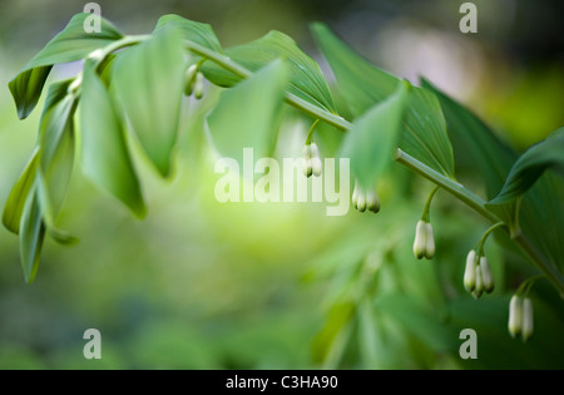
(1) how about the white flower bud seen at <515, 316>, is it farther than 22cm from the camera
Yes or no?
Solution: yes
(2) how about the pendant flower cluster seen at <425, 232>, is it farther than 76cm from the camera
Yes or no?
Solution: no
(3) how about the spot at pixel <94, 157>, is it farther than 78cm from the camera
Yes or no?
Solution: no
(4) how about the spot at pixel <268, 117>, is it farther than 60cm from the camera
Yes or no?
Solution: no
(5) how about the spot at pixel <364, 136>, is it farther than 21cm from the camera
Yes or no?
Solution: yes
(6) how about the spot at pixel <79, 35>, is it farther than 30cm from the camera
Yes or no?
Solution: yes
